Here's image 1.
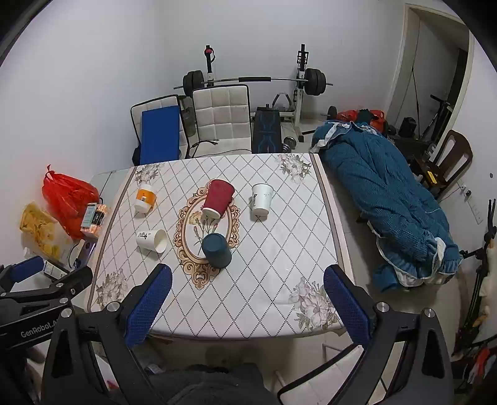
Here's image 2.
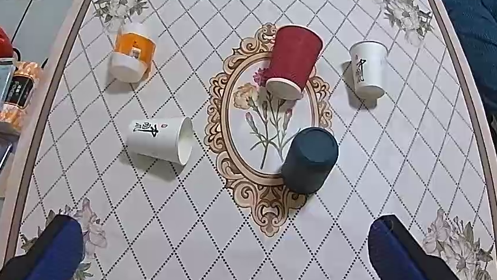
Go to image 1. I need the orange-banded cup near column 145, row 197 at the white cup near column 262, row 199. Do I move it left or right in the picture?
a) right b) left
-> a
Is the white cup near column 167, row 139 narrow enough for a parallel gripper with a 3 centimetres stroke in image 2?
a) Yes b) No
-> b
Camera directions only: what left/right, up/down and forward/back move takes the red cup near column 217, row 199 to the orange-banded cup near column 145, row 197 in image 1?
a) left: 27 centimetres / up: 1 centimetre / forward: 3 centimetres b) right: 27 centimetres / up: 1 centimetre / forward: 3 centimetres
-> a
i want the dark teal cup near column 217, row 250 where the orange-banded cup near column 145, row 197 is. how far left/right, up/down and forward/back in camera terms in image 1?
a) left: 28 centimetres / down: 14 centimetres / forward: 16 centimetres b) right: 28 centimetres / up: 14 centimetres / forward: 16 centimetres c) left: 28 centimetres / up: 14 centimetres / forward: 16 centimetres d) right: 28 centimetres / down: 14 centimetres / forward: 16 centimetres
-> c
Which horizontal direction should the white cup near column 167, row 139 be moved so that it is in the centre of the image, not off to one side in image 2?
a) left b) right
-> b
